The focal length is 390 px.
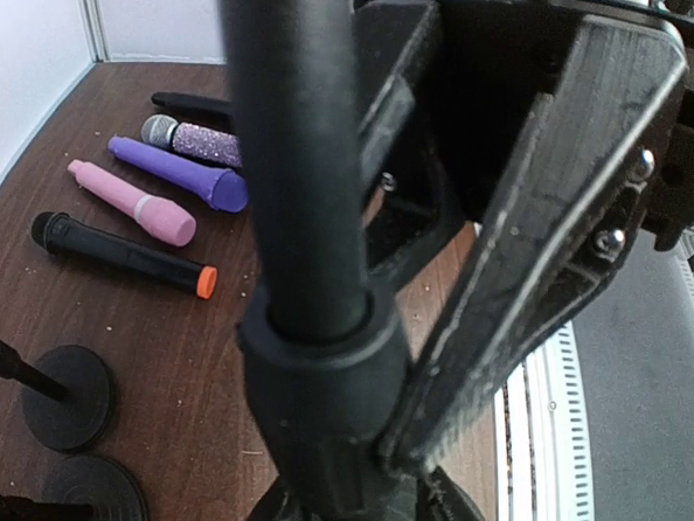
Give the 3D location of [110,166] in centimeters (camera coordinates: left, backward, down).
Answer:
(33.0, -47.4, -13.4)

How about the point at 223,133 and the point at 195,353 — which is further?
the point at 223,133

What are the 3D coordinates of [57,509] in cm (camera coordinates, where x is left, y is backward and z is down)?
(21.6, -19.5, 17.9)

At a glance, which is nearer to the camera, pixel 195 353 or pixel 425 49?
pixel 425 49

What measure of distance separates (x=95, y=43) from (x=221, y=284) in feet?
2.124

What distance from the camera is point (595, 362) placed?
1.385ft

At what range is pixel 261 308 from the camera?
45mm

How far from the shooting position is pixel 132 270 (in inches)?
14.72

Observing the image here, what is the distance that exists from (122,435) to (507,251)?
38.4cm

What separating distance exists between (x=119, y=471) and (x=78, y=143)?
0.474 m

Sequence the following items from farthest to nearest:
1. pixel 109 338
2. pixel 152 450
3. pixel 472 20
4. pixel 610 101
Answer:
pixel 109 338
pixel 152 450
pixel 472 20
pixel 610 101

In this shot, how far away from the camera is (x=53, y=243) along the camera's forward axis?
360 millimetres

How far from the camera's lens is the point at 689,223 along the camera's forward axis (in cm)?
7.4

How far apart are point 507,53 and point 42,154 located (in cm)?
65.5

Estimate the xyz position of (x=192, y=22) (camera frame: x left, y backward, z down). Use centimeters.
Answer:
(29.9, -62.6, -45.8)

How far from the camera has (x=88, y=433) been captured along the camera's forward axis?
284 mm

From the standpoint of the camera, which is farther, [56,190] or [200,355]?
[56,190]

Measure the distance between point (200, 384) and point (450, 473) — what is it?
0.840ft

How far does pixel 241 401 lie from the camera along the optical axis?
1.130 ft

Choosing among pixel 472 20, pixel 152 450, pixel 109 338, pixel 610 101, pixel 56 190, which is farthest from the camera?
pixel 56 190

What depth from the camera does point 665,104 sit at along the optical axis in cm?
4.5

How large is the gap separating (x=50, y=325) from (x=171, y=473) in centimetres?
21.2

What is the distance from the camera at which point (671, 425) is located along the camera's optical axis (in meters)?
0.383
